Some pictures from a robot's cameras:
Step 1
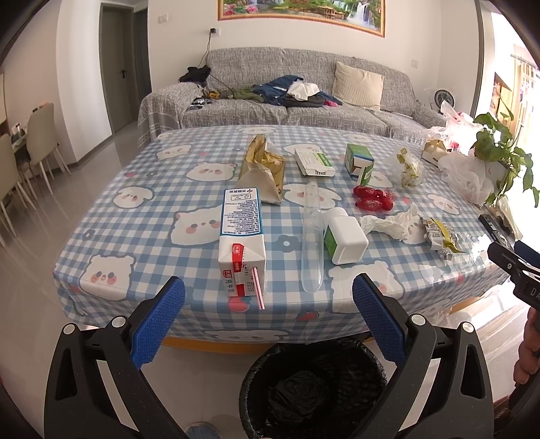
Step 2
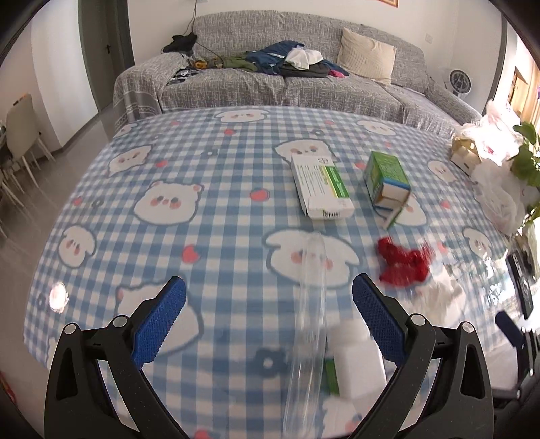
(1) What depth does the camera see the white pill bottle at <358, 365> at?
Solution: ~116 mm.
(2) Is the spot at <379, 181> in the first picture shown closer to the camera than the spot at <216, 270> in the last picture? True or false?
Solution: False.
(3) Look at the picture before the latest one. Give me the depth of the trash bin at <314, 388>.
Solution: ~398 mm.
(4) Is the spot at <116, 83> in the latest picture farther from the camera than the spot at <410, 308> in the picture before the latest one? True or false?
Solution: True.
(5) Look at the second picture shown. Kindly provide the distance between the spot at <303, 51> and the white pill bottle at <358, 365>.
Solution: ~1337 mm.
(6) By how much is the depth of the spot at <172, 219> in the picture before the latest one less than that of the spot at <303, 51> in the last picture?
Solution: 591 mm.
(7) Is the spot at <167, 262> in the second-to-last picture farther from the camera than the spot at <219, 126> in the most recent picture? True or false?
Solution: False.
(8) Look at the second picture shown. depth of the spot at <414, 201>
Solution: ~279 mm.
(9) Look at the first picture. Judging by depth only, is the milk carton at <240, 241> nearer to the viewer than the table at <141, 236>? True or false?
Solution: True.
